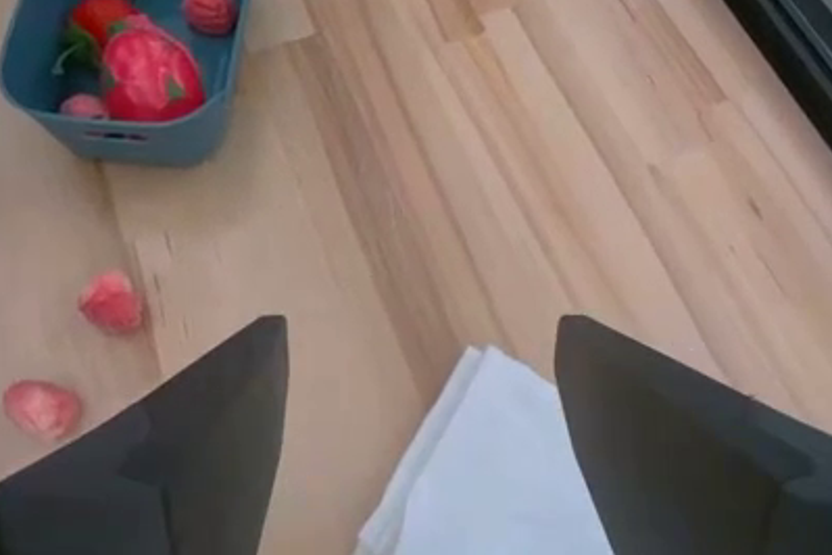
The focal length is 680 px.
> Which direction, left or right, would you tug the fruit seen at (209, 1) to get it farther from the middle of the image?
left
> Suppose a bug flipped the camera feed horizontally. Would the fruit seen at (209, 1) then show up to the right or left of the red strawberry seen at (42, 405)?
left
